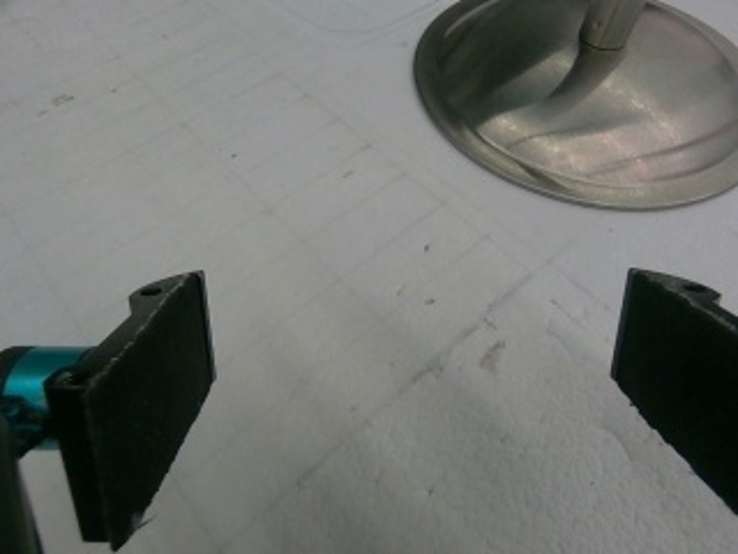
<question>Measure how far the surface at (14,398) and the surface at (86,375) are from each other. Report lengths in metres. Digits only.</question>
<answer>0.014</answer>
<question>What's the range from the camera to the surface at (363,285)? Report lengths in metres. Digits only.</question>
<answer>0.158</answer>
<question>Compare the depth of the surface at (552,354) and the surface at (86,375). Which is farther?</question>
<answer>surface at (552,354)</answer>
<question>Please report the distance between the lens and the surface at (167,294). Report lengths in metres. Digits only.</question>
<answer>0.086</answer>
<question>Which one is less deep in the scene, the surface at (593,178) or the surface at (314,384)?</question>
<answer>surface at (314,384)</answer>
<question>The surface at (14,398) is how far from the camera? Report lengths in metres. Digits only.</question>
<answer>0.067</answer>
